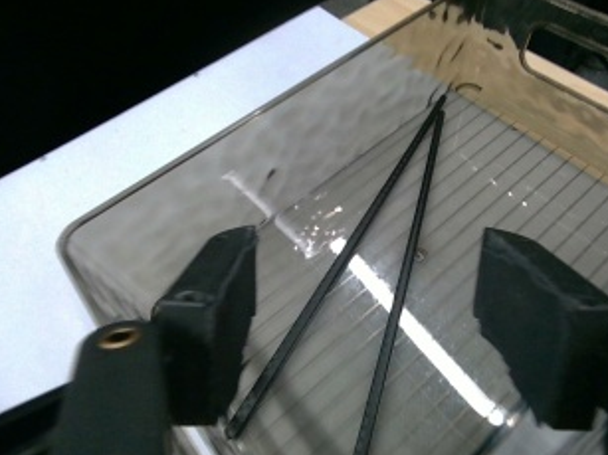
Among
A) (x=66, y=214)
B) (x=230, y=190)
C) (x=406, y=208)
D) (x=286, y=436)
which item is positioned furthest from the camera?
(x=66, y=214)

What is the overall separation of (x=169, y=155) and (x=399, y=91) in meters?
0.157

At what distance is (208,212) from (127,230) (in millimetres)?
40

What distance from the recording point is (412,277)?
0.219 meters

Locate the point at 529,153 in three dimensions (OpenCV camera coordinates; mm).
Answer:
(136, -45, 251)

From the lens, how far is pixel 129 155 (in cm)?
30.2

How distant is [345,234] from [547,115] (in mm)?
144

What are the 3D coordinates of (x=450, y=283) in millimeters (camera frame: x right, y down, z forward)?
(74, 28, 214)

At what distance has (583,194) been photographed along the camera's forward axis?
0.754 feet

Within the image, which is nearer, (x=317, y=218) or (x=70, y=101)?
(x=317, y=218)

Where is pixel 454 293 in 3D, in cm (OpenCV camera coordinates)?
(7.5, 3.3, 21.1)

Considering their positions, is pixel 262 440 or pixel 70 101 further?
pixel 70 101

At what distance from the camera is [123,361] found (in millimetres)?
62

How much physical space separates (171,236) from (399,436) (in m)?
0.138

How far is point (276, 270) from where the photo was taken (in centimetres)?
23.4

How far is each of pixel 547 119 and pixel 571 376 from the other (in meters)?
0.227

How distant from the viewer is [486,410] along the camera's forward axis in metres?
0.180

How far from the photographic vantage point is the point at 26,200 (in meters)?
0.291

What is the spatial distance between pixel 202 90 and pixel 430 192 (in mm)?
191

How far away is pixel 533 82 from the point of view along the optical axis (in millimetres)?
251

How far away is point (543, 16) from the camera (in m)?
0.225

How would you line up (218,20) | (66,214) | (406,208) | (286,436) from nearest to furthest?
1. (286,436)
2. (406,208)
3. (66,214)
4. (218,20)

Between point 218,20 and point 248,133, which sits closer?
point 248,133
